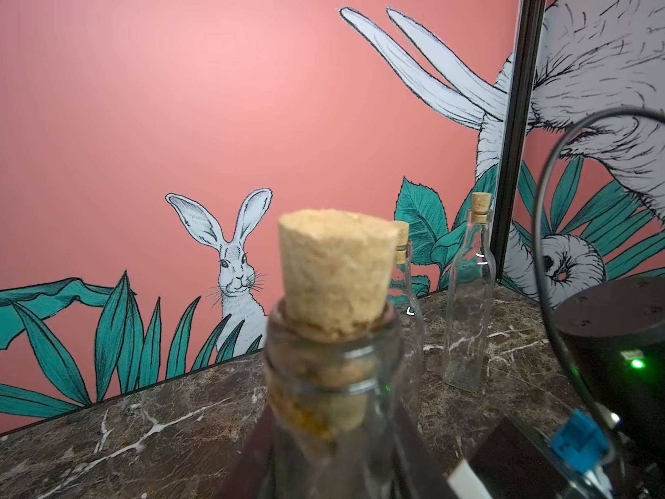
* **the cork at (x=480, y=198) observed depth:** 35.2 cm
* **the bottle at (x=472, y=272) overall length:** 27.4 cm
